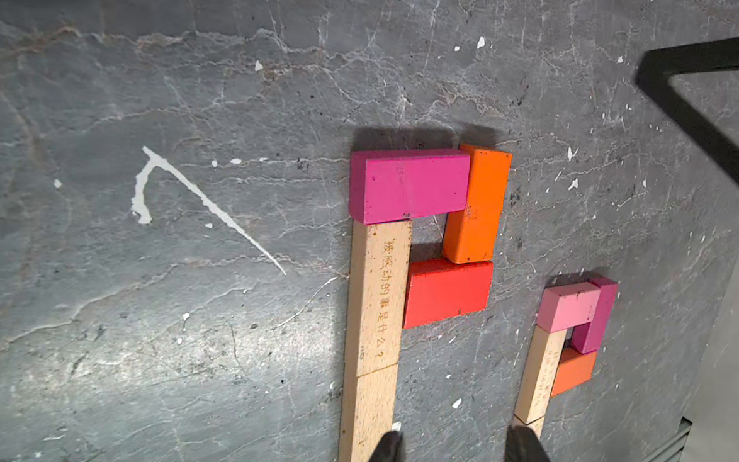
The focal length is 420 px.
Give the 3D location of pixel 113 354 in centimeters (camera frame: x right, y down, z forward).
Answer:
(-8.9, 4.1, 17.6)

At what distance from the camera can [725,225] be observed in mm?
481

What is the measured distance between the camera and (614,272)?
0.35 meters

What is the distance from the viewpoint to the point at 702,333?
1.832 feet

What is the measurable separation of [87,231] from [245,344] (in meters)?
0.07

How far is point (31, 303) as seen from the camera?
160 millimetres

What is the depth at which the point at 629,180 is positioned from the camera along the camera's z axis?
0.32 metres

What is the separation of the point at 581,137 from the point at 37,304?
0.29 m

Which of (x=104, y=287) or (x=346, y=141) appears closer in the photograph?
(x=104, y=287)

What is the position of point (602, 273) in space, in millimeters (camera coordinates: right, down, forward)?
(208, 36, 344)

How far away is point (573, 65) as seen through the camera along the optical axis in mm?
248

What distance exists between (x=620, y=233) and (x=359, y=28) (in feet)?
0.95

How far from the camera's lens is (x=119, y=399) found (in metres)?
0.18

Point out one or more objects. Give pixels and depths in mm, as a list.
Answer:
- orange block (476, 206): 222 mm
- tan wooden stem (375, 316): 211 mm
- magenta block (410, 184): 196 mm
- red block (447, 291): 230 mm

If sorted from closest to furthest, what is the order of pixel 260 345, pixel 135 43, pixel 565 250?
pixel 135 43 < pixel 260 345 < pixel 565 250

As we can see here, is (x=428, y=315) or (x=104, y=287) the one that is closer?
(x=104, y=287)

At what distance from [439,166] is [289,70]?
75 millimetres

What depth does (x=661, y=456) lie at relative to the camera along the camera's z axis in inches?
23.90
